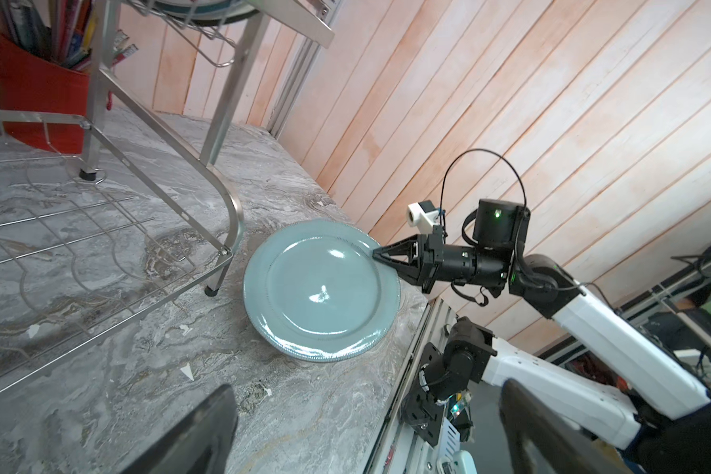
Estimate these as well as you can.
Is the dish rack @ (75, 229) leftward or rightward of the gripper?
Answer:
My answer: left.
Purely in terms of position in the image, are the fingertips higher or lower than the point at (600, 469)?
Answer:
In the image, the fingertips appear higher than the point at (600, 469).
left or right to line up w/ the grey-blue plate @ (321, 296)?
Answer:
It's left for the grey-blue plate @ (321, 296).
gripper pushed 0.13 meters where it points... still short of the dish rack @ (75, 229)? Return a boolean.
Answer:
true
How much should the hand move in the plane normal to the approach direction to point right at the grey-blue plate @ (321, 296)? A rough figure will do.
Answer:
It's 6 centimeters to the left and 15 centimeters down in the gripper's frame.
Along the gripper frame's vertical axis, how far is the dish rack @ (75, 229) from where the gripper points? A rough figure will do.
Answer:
The up/down move of the end effector in its own frame that lines it up with the dish rack @ (75, 229) is 4 centimeters down.
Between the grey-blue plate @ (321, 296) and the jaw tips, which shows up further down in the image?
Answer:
In the image, the jaw tips appear further down.
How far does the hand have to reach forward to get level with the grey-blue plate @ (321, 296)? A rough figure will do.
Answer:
Roughly 25 centimeters ahead of the tips.
